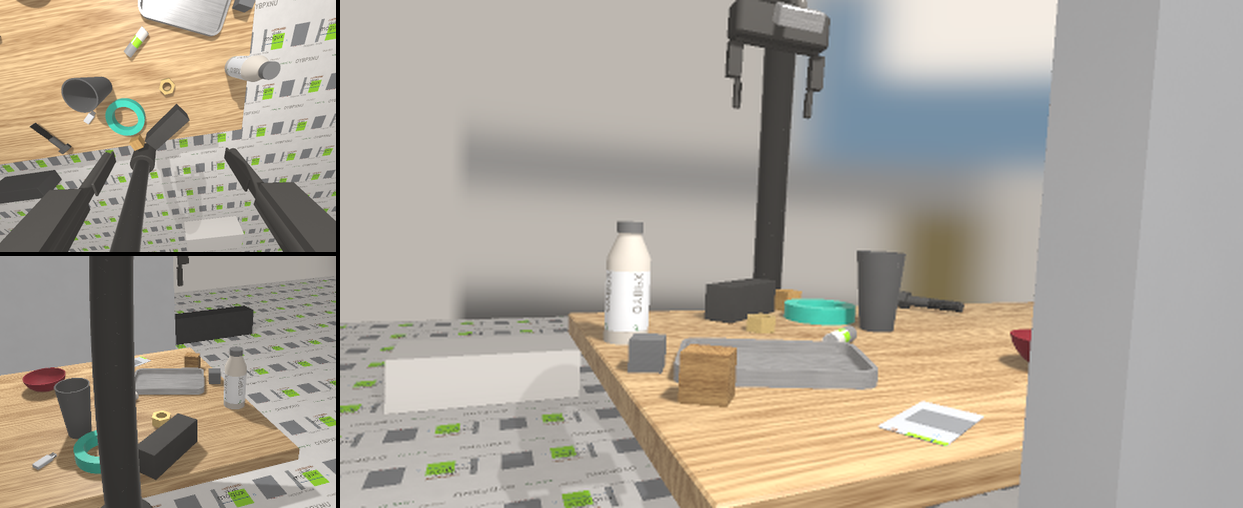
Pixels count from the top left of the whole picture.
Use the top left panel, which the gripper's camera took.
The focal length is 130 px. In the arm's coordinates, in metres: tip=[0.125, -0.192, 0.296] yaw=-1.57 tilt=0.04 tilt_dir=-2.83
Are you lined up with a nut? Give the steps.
Nut: at (166, 90)
Going straight down, the gripper lands at: (166, 87)
Gap right in the picture ~ 0.002 m
Gap up in the picture ~ -0.008 m
Picture right, in the arm's axes = (cos(yaw), sin(yaw)) = (cos(-1.57), sin(-1.57)) = (0.001, -1.000)
Picture up, in the arm's axes = (-sin(yaw), cos(yaw)) = (1.000, 0.001)
Move = gap right * picture right + gap up * picture up = 0.002 * (0.001, -1.000) + (-0.008) * (1.000, 0.001) = (-0.008, -0.002) m
Goal = tip + move = (0.125, -0.192) + (-0.008, -0.002) = (0.117, -0.194) m
Distance to move = sqrt((-0.008)**2 + (-0.002)**2) = 0.008 m
Lined up (within 0.02 m)? 0.008 < 0.02, so yes
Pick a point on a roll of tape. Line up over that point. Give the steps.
Roll of tape: at (119, 127)
Going straight down, the gripper lands at: (166, 87)
Gap right in the picture ~ -0.150 m
Gap up in the picture ~ -0.112 m
Picture right, in the arm's axes = (cos(yaw), sin(yaw)) = (cos(-1.57), sin(-1.57)) = (0.001, -1.000)
Picture up, in the arm's axes = (-sin(yaw), cos(yaw)) = (1.000, 0.001)
Move = gap right * picture right + gap up * picture up = -0.150 * (0.001, -1.000) + (-0.112) * (1.000, 0.001) = (-0.112, 0.150) m
Goal = tip + move = (0.125, -0.192) + (-0.112, 0.150) = (0.013, -0.042) m
Distance to move = sqrt((-0.112)**2 + 0.150**2) = 0.187 m
Lined up already (within 0.02 m)? 0.187 >= 0.02, so no
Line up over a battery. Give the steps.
Battery: at (136, 42)
Going straight down, the gripper lands at: (166, 87)
Gap right in the picture ~ -0.066 m
Gap up in the picture ~ 0.109 m
Picture right, in the arm's axes = (cos(yaw), sin(yaw)) = (cos(-1.57), sin(-1.57)) = (0.001, -1.000)
Picture up, in the arm's axes = (-sin(yaw), cos(yaw)) = (1.000, 0.001)
Move = gap right * picture right + gap up * picture up = -0.066 * (0.001, -1.000) + 0.109 * (1.000, 0.001) = (0.109, 0.066) m
Goal = tip + move = (0.125, -0.192) + (0.109, 0.066) = (0.234, -0.126) m
Distance to move = sqrt(0.109**2 + 0.066**2) = 0.127 m
Lined up already (within 0.02 m)? 0.127 >= 0.02, so no
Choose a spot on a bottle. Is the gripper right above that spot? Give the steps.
Bottle: at (252, 67)
Going straight down, the gripper lands at: (166, 87)
Gap right in the picture ~ 0.166 m
Gap up in the picture ~ 0.051 m
Picture right, in the arm's axes = (cos(yaw), sin(yaw)) = (cos(-1.57), sin(-1.57)) = (0.001, -1.000)
Picture up, in the arm's axes = (-sin(yaw), cos(yaw)) = (1.000, 0.001)
Move = gap right * picture right + gap up * picture up = 0.166 * (0.001, -1.000) + 0.051 * (1.000, 0.001) = (0.051, -0.166) m
Goal = tip + move = (0.125, -0.192) + (0.051, -0.166) = (0.176, -0.358) m
Distance to move = sqrt(0.051**2 + (-0.166)**2) = 0.174 m
Lined up (within 0.02 m)? 0.174 >= 0.02, so no
